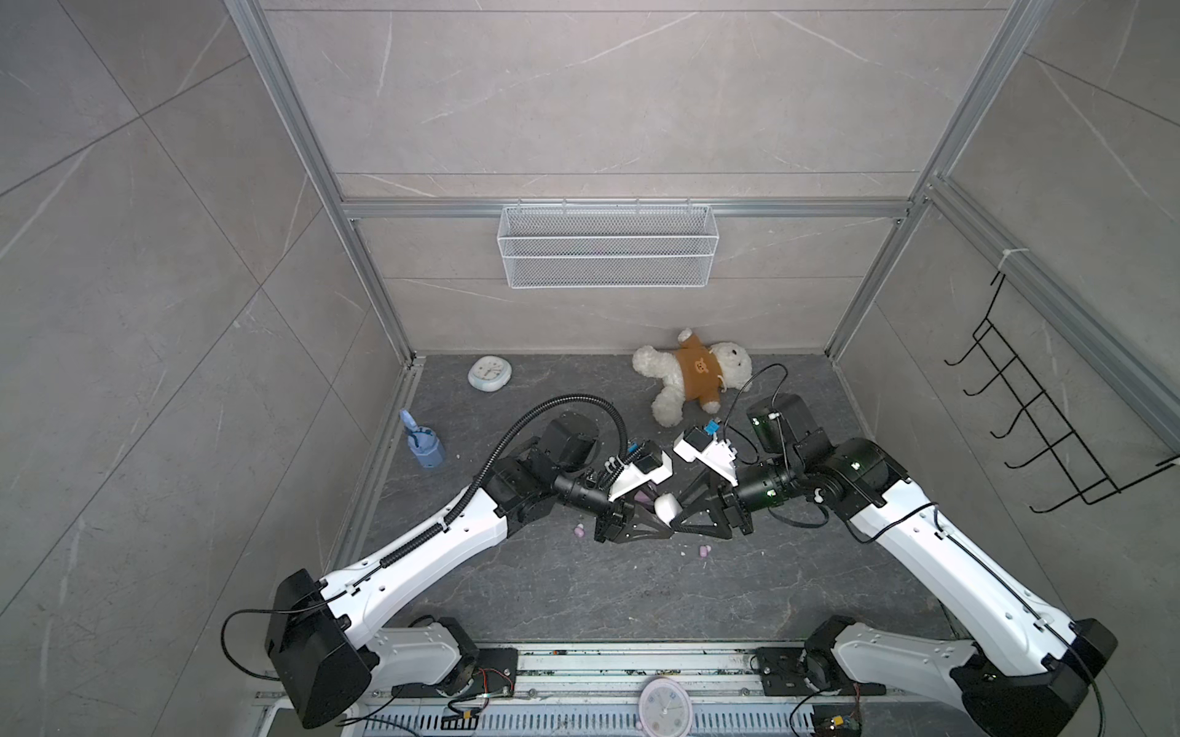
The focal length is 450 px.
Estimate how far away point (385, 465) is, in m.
1.035
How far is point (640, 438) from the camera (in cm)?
55.7
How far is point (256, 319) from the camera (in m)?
0.728
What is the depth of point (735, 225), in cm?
99.2
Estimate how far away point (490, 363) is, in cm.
117.2
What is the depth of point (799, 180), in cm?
91.0
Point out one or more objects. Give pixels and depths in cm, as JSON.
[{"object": "white wire mesh basket", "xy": [537, 245], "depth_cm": 91.5}]
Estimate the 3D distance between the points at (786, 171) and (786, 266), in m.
0.245
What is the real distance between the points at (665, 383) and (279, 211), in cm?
86.0
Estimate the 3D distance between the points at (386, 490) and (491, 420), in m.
0.274
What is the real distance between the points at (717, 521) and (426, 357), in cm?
97.0
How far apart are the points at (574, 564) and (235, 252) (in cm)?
77.2
